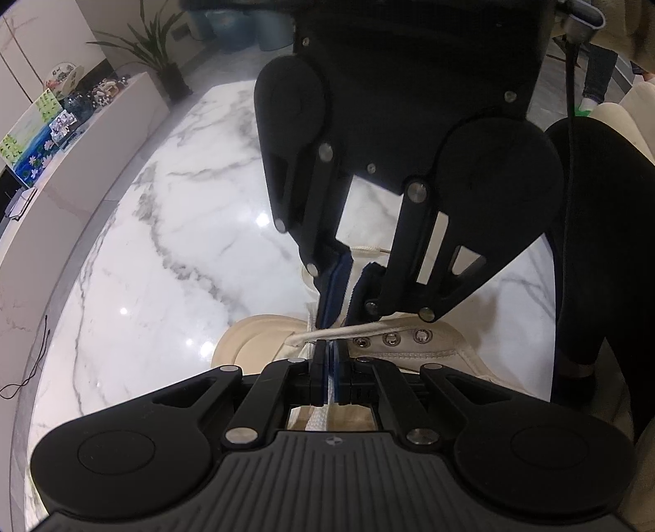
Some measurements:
Q: ok so the glossy white marble table at (x=170, y=229) and pixel (x=331, y=279), which one is further away from the camera in this shot
A: Probably the glossy white marble table at (x=170, y=229).
Q: Distance of pixel (x=158, y=287) from the lens, in metres?
A: Estimated at 0.308 metres.
Q: Check the photo: how much farther is pixel (x=101, y=323) than pixel (x=408, y=152), in metres?
A: Pixel (x=101, y=323) is farther by 0.203 metres.
Q: Now find how far pixel (x=238, y=76) is from the glossy white marble table at (x=170, y=229). Report lengths in metres.
A: approx 1.521 metres
Q: which of pixel (x=381, y=25) and pixel (x=149, y=238) does the camera see from farther away
A: Probably pixel (x=149, y=238).
Q: How far is pixel (x=149, y=238) to pixel (x=331, y=279), in metres?
A: ~0.307 metres
Q: how far apart pixel (x=381, y=25) and pixel (x=158, y=287)
Report lengths in metres.
A: Roughly 0.326 metres in a straight line.
Q: how far away is pixel (x=101, y=323) from pixel (x=408, y=152)
Report lengths in metres.
A: My estimate is 0.382 metres.
